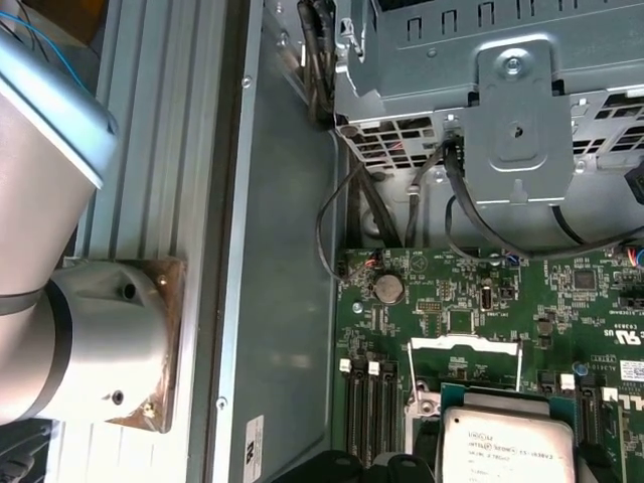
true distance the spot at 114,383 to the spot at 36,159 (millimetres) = 182
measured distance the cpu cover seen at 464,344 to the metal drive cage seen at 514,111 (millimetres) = 146
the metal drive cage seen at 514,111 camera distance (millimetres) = 192
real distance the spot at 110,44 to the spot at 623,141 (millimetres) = 432
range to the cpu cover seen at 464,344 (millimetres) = 259
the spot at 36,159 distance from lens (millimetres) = 197
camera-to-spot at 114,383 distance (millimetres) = 302
